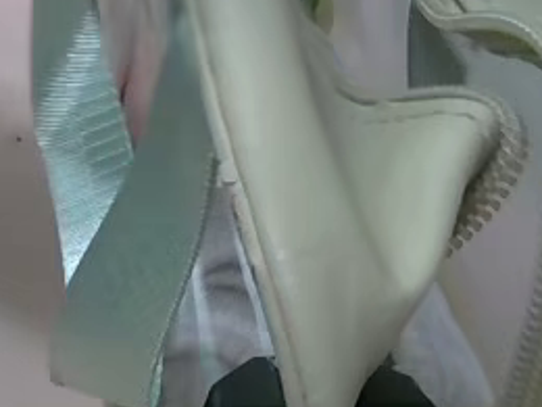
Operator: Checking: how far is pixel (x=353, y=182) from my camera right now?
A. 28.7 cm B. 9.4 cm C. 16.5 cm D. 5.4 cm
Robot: B. 9.4 cm
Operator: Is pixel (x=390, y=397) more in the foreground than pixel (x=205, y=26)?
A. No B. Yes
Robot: B. Yes
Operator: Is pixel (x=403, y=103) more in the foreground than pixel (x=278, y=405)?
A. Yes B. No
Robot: B. No
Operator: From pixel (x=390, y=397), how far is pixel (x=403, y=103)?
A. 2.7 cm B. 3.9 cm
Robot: B. 3.9 cm
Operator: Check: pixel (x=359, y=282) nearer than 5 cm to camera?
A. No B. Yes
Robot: A. No
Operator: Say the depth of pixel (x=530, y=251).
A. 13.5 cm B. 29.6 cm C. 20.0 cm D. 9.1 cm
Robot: D. 9.1 cm
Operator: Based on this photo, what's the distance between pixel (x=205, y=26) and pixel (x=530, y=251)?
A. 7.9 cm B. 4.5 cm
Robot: B. 4.5 cm
